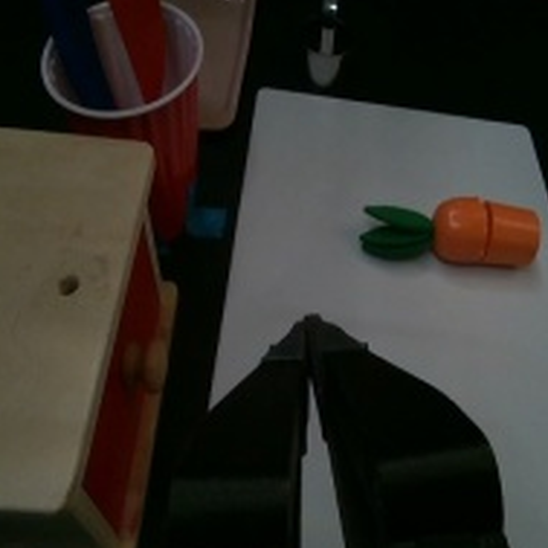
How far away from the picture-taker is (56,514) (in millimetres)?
175

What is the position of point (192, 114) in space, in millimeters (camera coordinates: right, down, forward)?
(-54, -80, 307)

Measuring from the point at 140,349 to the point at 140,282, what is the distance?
0.106 ft

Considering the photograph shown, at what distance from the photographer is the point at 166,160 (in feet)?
1.00

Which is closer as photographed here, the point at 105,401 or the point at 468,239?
the point at 105,401

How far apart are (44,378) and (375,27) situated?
0.45 metres

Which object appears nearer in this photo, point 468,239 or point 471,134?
point 468,239

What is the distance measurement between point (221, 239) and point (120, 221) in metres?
0.14

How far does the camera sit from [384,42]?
1.634ft

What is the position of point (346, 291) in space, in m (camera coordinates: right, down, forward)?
(0.056, 0.010, 0.347)

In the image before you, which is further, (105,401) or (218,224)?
(218,224)

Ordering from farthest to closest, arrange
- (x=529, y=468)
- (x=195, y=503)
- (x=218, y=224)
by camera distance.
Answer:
(x=218, y=224) > (x=529, y=468) > (x=195, y=503)

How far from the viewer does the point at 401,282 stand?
352mm

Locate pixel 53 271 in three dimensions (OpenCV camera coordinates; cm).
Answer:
(-10.2, -0.1, 21.5)

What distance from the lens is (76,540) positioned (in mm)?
227

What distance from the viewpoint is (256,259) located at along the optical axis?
358 mm

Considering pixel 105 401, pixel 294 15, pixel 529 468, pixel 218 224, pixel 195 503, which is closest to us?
pixel 195 503

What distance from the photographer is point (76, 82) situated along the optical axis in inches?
12.20

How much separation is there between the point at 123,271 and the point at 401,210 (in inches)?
8.69

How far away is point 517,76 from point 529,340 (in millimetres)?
261

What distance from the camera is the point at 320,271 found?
0.35 metres

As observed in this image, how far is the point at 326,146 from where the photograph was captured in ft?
1.37

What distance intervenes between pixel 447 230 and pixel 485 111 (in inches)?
6.81
